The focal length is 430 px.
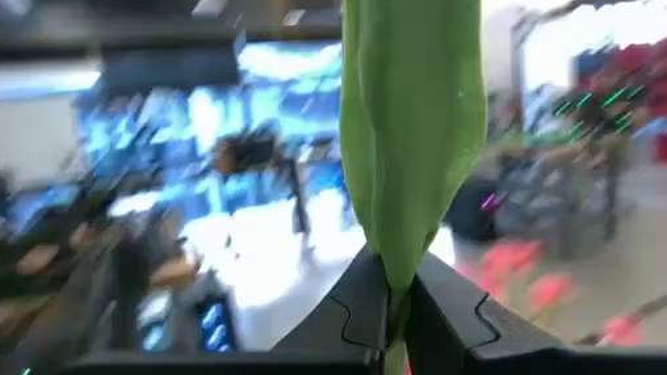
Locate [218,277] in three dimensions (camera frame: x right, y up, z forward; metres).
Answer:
(-0.659, -0.520, 2.503)

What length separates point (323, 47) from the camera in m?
5.34

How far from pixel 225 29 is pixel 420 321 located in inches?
209.25

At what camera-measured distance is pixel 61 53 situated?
4318mm

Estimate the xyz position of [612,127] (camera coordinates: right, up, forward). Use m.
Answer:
(2.229, 0.478, 3.249)

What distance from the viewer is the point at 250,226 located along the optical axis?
4616 millimetres

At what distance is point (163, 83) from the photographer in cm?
470.8

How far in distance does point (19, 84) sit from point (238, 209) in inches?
91.46

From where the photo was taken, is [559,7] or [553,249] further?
[559,7]

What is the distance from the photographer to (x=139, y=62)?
4.61m

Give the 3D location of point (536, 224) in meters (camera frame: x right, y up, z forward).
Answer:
(1.731, -0.319, 3.521)

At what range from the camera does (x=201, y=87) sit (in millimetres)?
4853

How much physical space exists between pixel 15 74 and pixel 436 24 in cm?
516.7

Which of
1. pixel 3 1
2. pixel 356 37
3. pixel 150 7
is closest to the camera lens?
pixel 356 37

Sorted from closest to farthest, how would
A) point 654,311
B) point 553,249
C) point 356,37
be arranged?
point 356,37 → point 654,311 → point 553,249

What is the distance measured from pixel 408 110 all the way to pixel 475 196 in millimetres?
3726

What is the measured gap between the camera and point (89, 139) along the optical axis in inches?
172.50

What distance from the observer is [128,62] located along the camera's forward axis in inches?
179.75

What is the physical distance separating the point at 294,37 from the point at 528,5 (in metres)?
2.65

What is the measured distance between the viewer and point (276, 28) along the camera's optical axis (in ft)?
16.90

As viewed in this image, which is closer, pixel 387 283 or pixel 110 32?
pixel 387 283

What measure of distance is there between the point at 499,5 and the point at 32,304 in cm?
428.5
